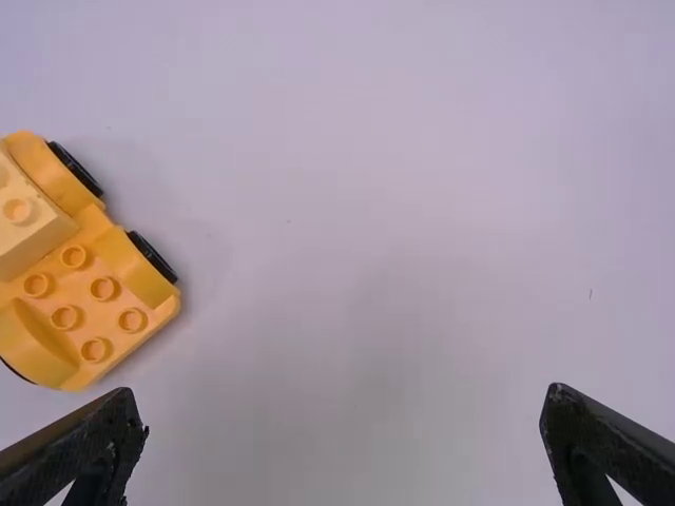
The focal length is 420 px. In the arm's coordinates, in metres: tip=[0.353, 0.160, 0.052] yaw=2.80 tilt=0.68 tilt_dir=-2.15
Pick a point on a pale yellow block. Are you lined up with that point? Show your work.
Pale yellow block: at (36, 227)
Going straight down, the gripper lands at: (304, 379)
Offset right in the image ≈ -0.094 m
Offset up in the image ≈ 0.053 m
Image right, in the arm's axes = (cos(yaw), sin(yaw)) = (cos(2.80), sin(2.80)) = (-0.942, 0.335)
Image up, in the arm's axes = (-sin(yaw), cos(yaw)) = (-0.335, -0.942)
Move = offset right × image right + offset up × image up = -0.094 × (-0.942, 0.335) + 0.053 × (-0.335, -0.942) = (0.071, -0.081) m
Goal = tip + move = (0.353, 0.160) + (0.071, -0.081) = (0.424, 0.079) m
Length of the move = √(0.071² + (-0.081)²) = 0.108 m
Lined up (within 0.02 m)? 0.108 ≥ 0.02, so no
